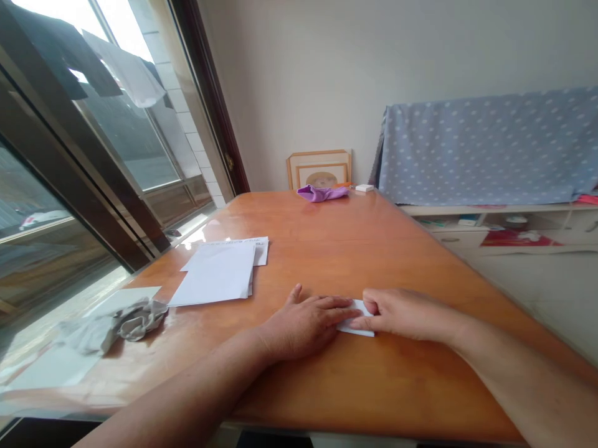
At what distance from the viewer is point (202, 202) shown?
3567 millimetres

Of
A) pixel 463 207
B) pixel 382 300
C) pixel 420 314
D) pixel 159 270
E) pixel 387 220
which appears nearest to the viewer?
pixel 420 314

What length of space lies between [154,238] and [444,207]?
69.11 inches

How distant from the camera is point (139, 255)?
25.41 inches

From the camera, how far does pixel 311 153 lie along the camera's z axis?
1.475 metres

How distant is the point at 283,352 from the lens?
0.240 meters

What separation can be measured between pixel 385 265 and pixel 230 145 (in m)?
1.285

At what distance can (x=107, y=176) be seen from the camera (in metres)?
0.563

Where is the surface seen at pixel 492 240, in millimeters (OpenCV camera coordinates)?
(1571, 179, 1631)

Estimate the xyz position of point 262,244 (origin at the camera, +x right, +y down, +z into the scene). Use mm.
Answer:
(-109, 83, 586)

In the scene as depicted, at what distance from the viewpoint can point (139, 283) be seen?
0.491 m

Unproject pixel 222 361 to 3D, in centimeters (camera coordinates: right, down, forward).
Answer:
(-8.8, 20.9, 21.8)

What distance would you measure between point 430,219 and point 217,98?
5.622 ft

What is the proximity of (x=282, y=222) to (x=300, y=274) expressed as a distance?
0.364 metres

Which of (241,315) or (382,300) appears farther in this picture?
(241,315)

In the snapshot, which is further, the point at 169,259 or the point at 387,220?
the point at 387,220

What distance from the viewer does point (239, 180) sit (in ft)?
4.577

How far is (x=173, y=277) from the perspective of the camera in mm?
482

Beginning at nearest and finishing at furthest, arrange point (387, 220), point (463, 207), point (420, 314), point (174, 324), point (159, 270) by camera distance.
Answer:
point (420, 314) → point (174, 324) → point (159, 270) → point (387, 220) → point (463, 207)

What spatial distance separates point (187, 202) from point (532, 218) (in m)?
4.276

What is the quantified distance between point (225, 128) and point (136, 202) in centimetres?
89.8

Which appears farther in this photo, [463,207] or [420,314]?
[463,207]

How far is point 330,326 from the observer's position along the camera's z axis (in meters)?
0.284
